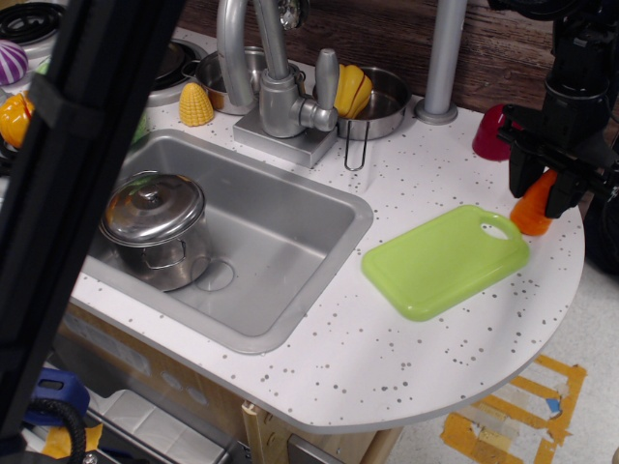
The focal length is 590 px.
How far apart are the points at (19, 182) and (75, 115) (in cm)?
3.0
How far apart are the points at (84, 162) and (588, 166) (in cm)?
36.9
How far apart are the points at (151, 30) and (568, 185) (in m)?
0.357
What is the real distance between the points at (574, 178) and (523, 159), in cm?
4.4
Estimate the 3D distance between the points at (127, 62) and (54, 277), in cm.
6.7
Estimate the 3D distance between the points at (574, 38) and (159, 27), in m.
0.309
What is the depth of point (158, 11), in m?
0.152
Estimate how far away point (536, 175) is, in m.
0.479
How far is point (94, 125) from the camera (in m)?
0.156
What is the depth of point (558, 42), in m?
0.393
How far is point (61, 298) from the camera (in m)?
0.179
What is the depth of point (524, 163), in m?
0.456
